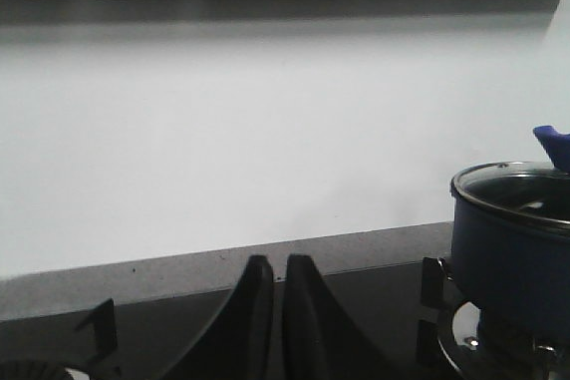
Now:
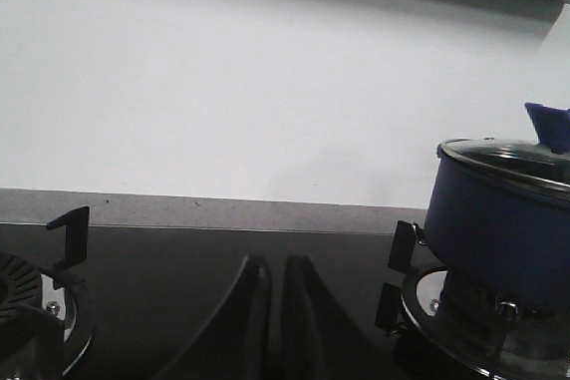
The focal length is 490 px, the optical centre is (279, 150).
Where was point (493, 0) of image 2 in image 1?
[488, 3]
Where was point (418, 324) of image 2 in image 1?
[457, 367]
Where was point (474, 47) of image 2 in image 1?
[476, 53]
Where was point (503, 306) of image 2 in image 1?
[541, 350]
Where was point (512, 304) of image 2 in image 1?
[549, 348]
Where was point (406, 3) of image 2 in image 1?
[398, 23]
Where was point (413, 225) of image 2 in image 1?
[439, 261]
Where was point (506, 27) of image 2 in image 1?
[506, 27]
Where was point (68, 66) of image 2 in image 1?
[75, 147]
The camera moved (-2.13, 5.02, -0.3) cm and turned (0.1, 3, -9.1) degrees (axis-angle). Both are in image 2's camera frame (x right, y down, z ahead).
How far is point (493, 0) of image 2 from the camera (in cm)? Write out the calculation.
Match in image 1: (488, 3)
Lens distortion: small
Corrected for the turn = (488, 3) rotated by (-0.1, -3, 9.1) degrees = (478, 39)
Shift in y = 39 - 0 = 39 px
Pixels from centre = 39 - 150 = -111 px
Depth = (focal length * move down - pixels from centre * move ahead) / shift = (490 * 5.02 - (-111) * (-0.3)) / 39 = (2459.8 - 33.3) / 39 = 2426.5 / 39 = 62.2 cm
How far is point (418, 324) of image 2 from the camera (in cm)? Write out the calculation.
Match in image 1: (457, 367)
Lens distortion: small
Corrected for the turn = (457, 367) rotated by (-0.1, -3, 9.1) degrees = (393, 388)
Shift in y = 388 - 324 = 64 px
Pixels from centre = 388 - 150 = 238 px
Depth = (focal length * move down - pixels from centre * move ahead) / shift = (490 * 5.02 - 238 * (-0.3)) / 64 = (2459.8 - (-71.4)) / 64 = 2531.2 / 64 = 39.5 cm
